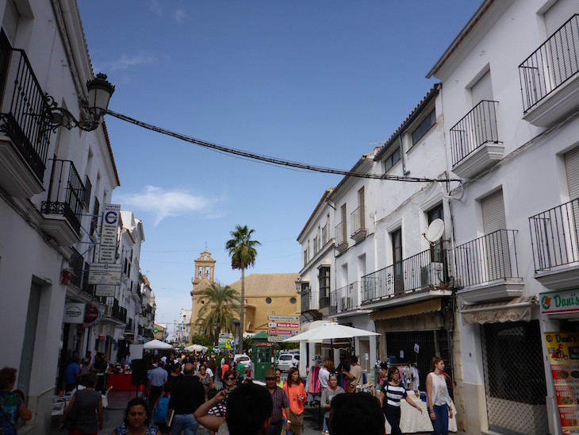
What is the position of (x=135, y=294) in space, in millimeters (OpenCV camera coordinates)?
(-13452, 6743, 42031)

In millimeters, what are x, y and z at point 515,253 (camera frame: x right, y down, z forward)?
(4863, 775, 10352)

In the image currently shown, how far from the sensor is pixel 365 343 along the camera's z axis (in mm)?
20562

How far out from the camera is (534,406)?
32.3ft

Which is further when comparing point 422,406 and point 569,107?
point 422,406

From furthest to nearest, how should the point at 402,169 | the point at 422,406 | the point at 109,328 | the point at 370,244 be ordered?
the point at 109,328, the point at 370,244, the point at 402,169, the point at 422,406

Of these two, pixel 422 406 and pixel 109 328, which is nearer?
pixel 422 406

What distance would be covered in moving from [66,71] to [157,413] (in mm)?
7178

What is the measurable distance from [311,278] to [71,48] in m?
24.8

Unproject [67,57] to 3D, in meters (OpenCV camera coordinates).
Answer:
(-4.64, -3.35, 10.09)

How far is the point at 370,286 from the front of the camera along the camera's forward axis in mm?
19375

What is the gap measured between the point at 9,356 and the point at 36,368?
2.18 meters

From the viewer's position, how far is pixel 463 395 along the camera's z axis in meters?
12.2

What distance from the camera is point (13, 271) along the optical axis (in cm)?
772

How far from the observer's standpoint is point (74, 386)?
548 inches

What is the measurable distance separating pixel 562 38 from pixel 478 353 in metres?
7.28

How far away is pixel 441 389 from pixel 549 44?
700 centimetres

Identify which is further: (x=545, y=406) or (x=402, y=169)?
(x=402, y=169)

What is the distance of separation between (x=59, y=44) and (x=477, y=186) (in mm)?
9888

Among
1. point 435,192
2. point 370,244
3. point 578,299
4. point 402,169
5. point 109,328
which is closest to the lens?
point 578,299

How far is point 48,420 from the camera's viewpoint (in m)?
10.3

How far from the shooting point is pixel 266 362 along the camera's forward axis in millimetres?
23891

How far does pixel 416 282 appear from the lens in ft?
49.3
